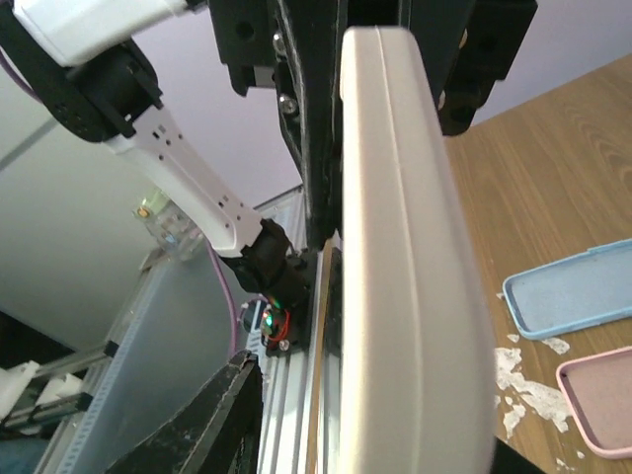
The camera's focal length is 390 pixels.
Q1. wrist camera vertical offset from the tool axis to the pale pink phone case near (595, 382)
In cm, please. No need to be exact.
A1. down: 17

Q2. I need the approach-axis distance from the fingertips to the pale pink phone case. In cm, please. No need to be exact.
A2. 16

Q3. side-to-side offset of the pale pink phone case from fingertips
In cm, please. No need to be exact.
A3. right: 23

